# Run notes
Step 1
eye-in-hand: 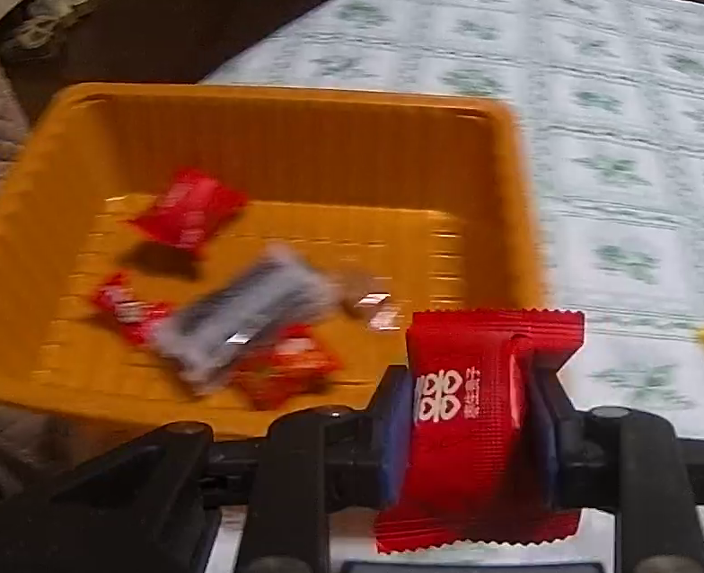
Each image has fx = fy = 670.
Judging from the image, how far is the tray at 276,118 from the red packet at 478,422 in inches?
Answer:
10.7 inches.
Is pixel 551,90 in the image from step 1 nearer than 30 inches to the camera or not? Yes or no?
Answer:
Yes.
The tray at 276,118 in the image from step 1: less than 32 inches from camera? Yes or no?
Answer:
Yes.
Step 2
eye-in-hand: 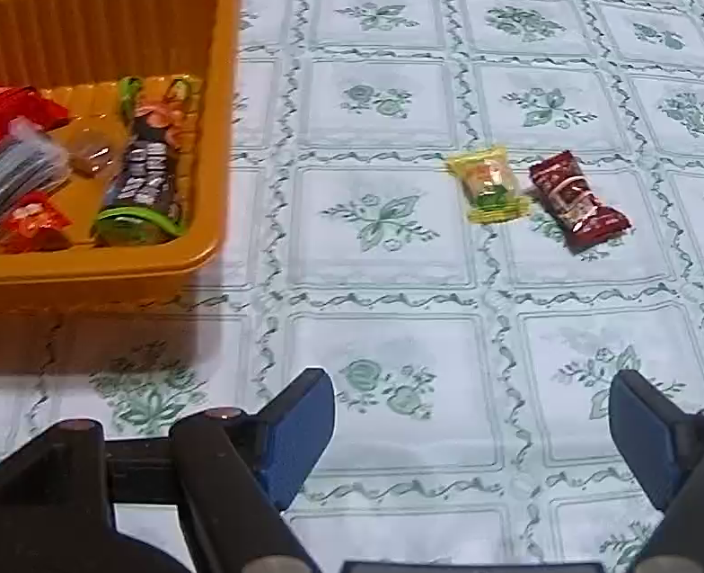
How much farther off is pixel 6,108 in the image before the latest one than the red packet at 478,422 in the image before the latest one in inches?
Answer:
27.4 inches.
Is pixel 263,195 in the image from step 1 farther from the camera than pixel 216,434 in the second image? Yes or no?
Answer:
Yes.
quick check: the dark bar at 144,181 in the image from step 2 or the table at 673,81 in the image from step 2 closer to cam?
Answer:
The dark bar.
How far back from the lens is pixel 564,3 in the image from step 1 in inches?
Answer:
23.2 inches.
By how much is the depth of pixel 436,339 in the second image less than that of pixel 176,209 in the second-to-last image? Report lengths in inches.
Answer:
2.8 inches.
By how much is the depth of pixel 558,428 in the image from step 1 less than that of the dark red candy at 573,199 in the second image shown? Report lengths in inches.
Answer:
8.0 inches.
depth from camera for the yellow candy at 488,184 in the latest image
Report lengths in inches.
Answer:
12.6 inches.
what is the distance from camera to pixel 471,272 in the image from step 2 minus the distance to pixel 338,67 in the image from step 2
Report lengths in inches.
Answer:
-3.2 inches.
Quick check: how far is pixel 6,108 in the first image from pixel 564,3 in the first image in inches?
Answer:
29.2 inches.
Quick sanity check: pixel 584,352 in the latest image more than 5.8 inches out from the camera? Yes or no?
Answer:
Yes.
